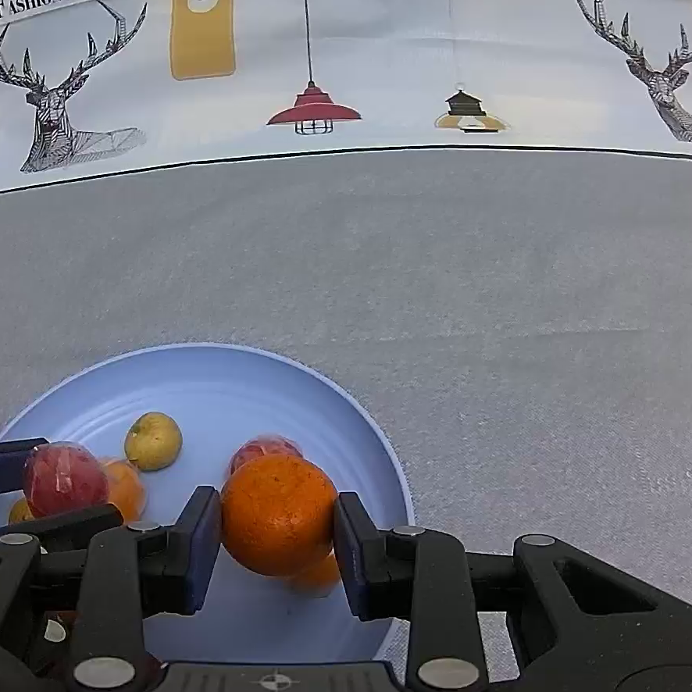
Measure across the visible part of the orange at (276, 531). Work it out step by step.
Actual size: about 3.0 cm
Edges: (274, 576), (281, 454)
Apparent size = sqrt((281 - 274)^2 + (576 - 454)^2) = 122 px
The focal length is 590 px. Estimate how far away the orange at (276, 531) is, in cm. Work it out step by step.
Distance = focal length * actual size / apparent size = 590 * 3.0 / 122 = 14.5 cm
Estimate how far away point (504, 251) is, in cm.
35.0
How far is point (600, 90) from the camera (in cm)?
47.3
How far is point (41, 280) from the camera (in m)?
0.385
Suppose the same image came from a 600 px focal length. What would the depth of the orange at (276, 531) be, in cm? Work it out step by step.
Distance = focal length * actual size / apparent size = 600 * 3.0 / 122 = 14.8 cm
